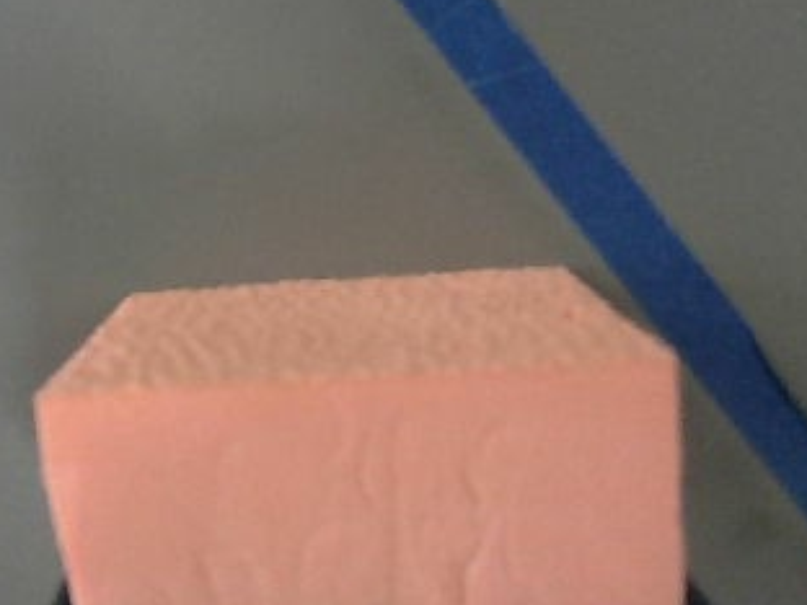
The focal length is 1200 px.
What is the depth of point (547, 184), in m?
0.16
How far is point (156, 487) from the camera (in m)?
0.11
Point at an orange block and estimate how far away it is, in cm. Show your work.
Location: (365, 515)
Endpoints: (72, 601), (682, 578)
Span in the image = √((682 − 72)² + (601 − 578)²) = 610 px
Physical span ≈ 5.9 cm
Depth = focal length × physical span ÷ span in the image = 1200 × 5.9 ÷ 610 = 11.6 cm
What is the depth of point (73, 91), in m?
0.16
